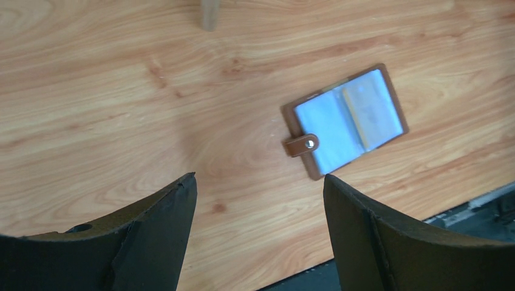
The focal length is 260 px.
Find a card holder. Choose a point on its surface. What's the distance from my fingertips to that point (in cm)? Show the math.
Where the fingertips would meet: at (259, 179), depth ≈ 14.9 cm
Card holder: at (344, 119), depth ≈ 33.7 cm
Forward = object depth - fingertip depth = 33.7 - 14.9 = 18.8 cm
Right of the fingertips ≈ 10.6 cm
Down from the fingertips ≈ -5.4 cm
Distance = √(forward² + right² + down²) = √(18.8² + 10.6² + (-5.4)²) = 22.2 cm
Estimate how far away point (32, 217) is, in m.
0.27
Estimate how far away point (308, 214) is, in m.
0.34
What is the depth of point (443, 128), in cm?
38.5
